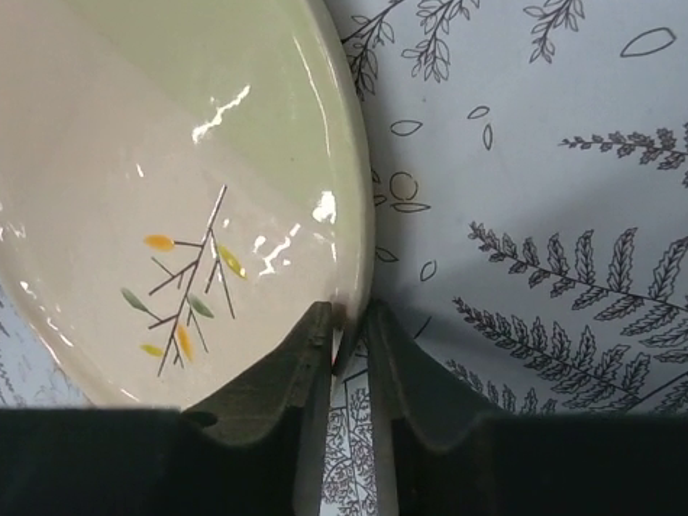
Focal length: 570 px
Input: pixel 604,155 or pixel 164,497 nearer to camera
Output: Pixel 164,497
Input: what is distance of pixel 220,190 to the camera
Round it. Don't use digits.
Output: Sixteen centimetres
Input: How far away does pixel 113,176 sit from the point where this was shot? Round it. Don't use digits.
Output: Nineteen centimetres
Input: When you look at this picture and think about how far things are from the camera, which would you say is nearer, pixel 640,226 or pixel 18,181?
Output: Pixel 640,226
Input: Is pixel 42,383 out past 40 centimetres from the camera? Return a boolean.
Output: False
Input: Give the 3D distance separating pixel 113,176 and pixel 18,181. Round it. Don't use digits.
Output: Seven centimetres
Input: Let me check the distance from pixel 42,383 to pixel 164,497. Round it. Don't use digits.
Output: Thirty-one centimetres
